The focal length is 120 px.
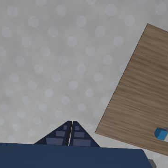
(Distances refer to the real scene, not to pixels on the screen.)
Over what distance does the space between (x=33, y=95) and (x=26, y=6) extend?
0.550ft

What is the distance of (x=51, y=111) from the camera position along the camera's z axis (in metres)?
0.271

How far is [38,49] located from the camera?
230mm

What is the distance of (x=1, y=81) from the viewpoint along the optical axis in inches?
9.77

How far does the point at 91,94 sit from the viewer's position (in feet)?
0.854

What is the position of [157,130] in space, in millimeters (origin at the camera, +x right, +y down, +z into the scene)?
(163, 104, 277)

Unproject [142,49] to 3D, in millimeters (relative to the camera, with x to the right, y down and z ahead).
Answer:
(107, -64, 232)

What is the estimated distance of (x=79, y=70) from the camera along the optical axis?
24.4cm

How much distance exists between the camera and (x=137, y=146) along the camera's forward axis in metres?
0.302

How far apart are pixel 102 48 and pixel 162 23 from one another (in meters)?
0.110

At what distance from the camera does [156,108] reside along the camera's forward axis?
0.887ft

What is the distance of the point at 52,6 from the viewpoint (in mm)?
209
